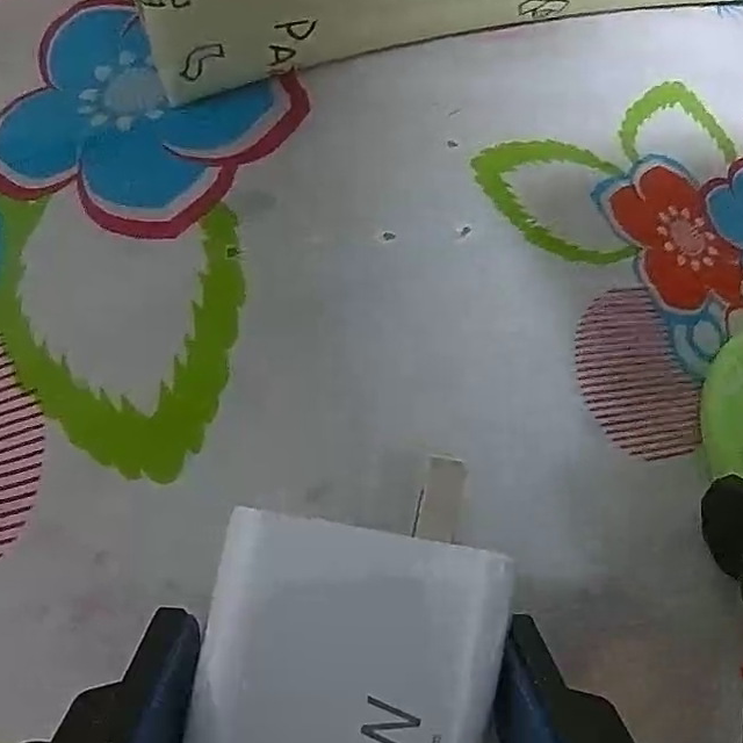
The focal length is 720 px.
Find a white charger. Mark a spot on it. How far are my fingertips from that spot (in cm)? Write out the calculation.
Where the fingertips would meet: pixel (335, 627), depth ≈ 13.1 cm
White charger: pixel (352, 649), depth ≈ 9.7 cm
Forward = object depth − fingertip depth = 9.7 − 13.1 = -3.4 cm
Right of the fingertips ≈ 0.2 cm
Down from the fingertips ≈ -0.6 cm
Straight-line distance = √(forward² + right² + down²) = √((-3.4)² + 0.2² + (-0.6)²) = 3.5 cm
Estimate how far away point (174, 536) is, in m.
0.132
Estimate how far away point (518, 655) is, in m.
0.100
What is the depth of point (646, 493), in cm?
13.2
